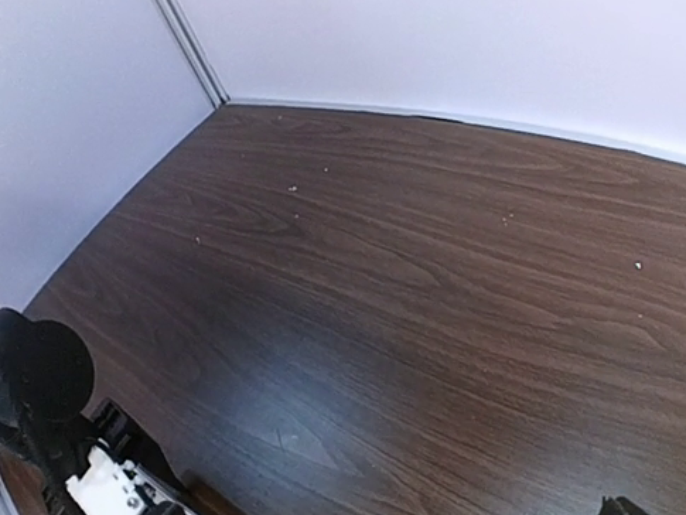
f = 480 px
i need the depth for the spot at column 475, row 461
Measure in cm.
31.1 cm
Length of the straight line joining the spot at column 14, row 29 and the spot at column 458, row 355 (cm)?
80.6 cm
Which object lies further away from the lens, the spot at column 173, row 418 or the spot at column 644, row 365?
the spot at column 173, row 418
